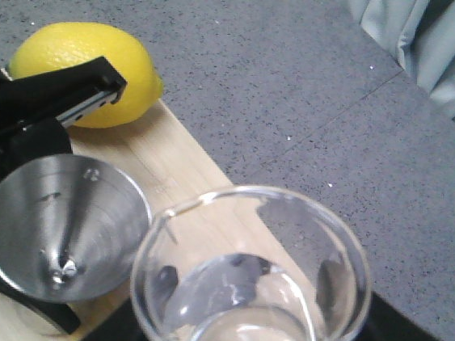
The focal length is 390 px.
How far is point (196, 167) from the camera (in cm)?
29.6
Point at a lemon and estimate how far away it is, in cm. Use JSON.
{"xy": [64, 44], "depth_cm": 23.0}
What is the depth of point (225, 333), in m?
0.13
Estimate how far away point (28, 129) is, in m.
0.16
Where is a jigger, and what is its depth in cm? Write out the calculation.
Position in the image: (69, 217)
Opposite edges: (35, 298), (92, 158)
Size in the image = sqrt((92 - 35)**2 + (298 - 158)**2) = 151 px
Actual size ~ 5.3 cm
Depth = focal length * actual size / size in the image = 390 * 5.3 / 151 = 13.7 cm
